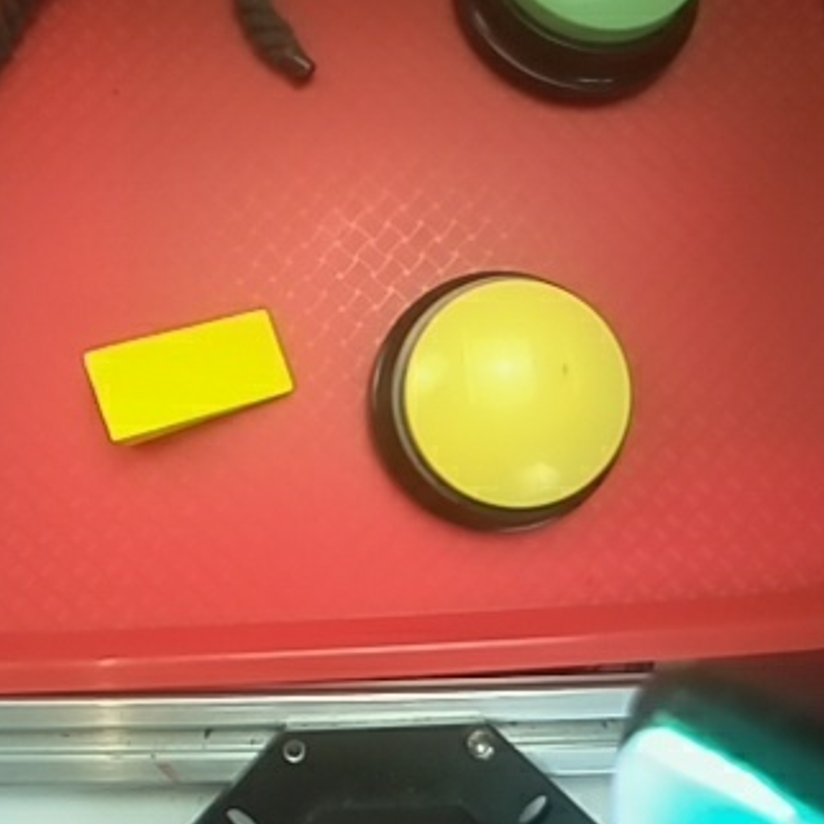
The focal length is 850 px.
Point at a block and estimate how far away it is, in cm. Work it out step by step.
Position in the image: (188, 374)
Edges: (98, 402), (279, 345)
Span in the image = √((279 - 98)² + (402 - 345)²) = 190 px
True span ≈ 6.2 cm
Depth = focal length · true span / span in the image = 850 · 6.2 / 190 = 27.7 cm
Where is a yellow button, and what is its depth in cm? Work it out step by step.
Position in the image: (507, 390)
Edges: (400, 392), (630, 392)
Span in the image = 630 - 400 = 230 px
True span ≈ 7.3 cm
Depth = focal length · true span / span in the image = 850 · 7.3 / 230 = 27.0 cm
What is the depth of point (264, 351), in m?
0.28
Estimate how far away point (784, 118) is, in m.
0.31
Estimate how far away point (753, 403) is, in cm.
29.9
